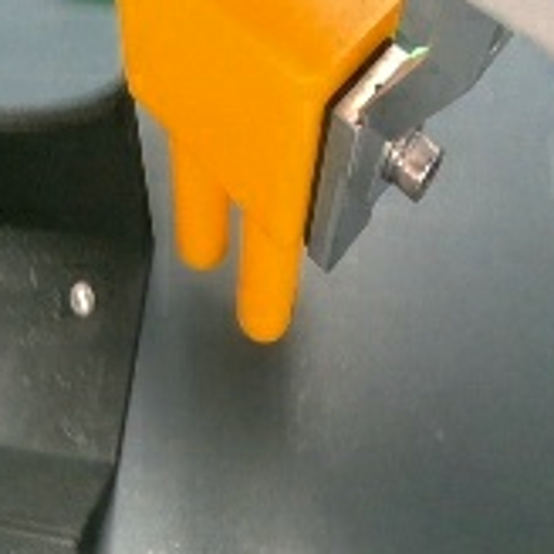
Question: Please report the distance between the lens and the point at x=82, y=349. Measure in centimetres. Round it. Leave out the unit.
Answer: 20

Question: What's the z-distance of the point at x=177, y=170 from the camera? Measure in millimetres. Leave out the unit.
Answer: 173

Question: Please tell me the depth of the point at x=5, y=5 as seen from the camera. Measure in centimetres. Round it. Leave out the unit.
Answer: 28

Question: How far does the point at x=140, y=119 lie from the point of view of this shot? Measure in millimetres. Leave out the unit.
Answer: 256

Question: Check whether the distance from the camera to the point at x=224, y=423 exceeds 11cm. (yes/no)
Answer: Yes

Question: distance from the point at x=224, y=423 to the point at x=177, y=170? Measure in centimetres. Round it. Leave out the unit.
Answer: 7

